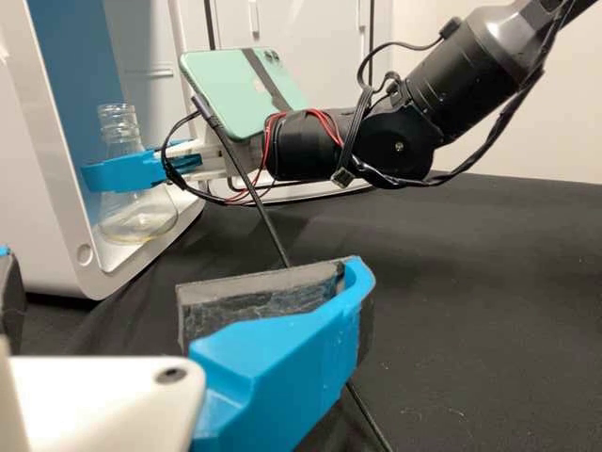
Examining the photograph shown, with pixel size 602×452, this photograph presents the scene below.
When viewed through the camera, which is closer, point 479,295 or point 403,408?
point 403,408

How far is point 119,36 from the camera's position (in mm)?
494

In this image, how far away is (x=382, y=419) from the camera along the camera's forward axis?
10.68 inches

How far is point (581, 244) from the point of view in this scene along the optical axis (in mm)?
461

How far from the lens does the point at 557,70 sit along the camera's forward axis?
582mm

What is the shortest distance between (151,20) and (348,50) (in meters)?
0.240

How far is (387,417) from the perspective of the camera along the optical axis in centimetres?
27.3

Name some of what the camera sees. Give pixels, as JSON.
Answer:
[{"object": "flask", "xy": [133, 201]}]

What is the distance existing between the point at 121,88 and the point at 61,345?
31.2cm

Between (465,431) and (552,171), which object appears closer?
(465,431)

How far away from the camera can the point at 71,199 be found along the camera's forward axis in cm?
36.8

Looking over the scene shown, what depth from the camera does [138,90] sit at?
52.0cm

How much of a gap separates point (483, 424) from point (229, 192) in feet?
1.391

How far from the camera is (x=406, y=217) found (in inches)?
21.34

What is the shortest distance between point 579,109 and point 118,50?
608 mm

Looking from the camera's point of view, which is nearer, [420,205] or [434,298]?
[434,298]

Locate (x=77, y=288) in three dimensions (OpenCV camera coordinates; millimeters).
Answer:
(-200, 55, 384)

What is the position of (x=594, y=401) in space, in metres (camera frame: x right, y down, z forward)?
(0.191, 0.113, 0.276)
